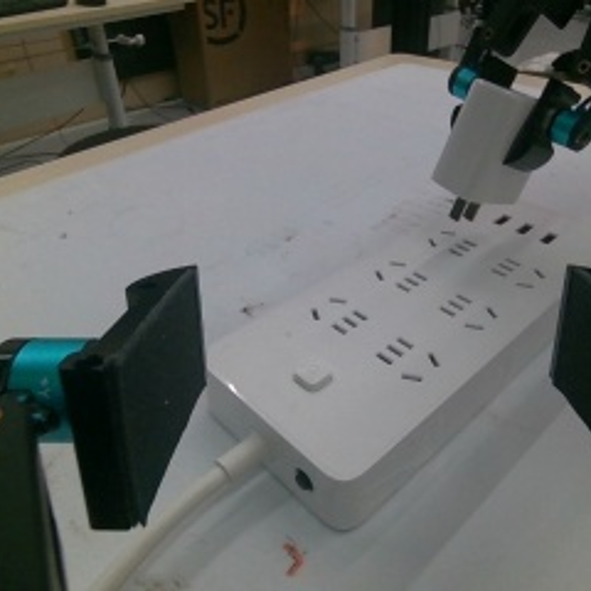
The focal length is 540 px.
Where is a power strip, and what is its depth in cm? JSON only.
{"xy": [365, 368], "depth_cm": 21.0}
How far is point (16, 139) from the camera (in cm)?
226.9
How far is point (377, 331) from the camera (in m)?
0.227
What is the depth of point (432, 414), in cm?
19.3
